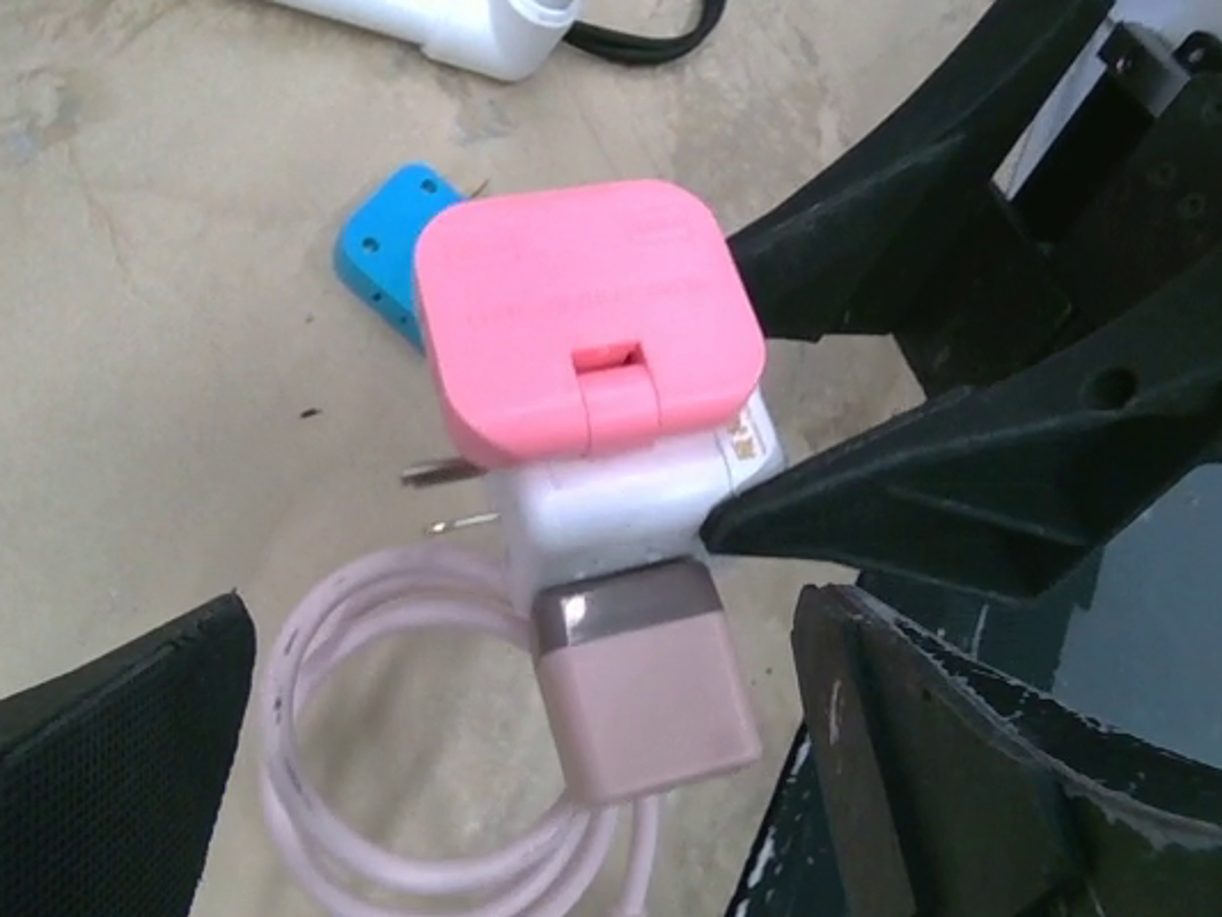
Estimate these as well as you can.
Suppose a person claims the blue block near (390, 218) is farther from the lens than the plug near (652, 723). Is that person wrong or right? right
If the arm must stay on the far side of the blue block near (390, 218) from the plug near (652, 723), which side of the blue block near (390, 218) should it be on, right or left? left
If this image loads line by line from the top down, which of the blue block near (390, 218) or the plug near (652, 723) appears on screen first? the blue block
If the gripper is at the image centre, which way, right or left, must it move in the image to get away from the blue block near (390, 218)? right
